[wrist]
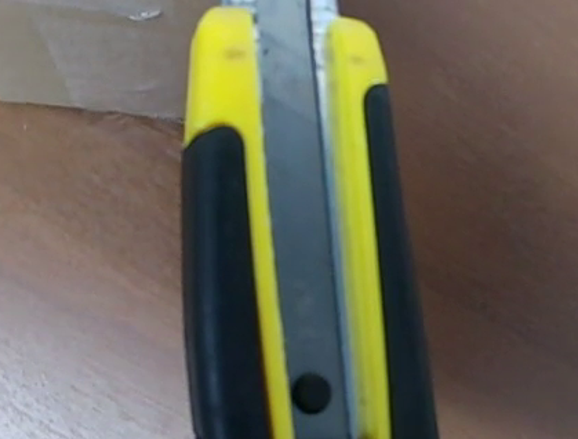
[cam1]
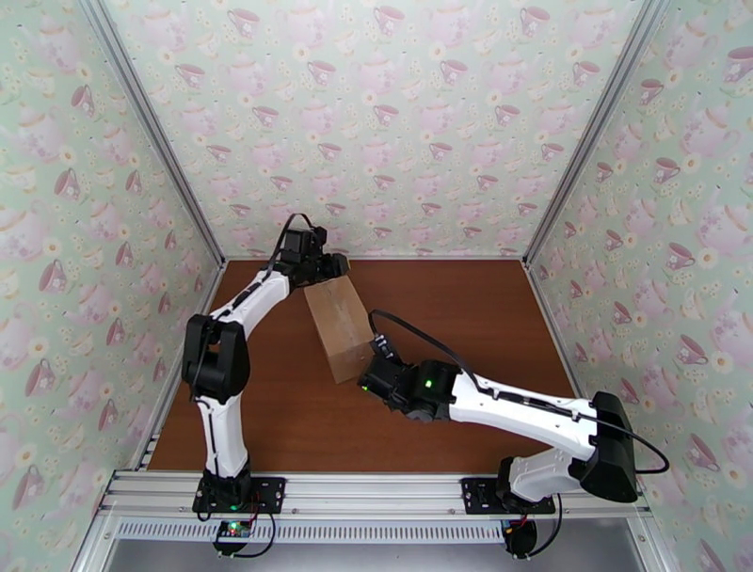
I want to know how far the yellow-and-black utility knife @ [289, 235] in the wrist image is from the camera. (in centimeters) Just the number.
7
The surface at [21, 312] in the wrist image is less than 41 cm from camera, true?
Yes
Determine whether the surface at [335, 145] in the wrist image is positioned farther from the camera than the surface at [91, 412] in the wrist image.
No
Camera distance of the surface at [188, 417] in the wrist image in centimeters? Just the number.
23
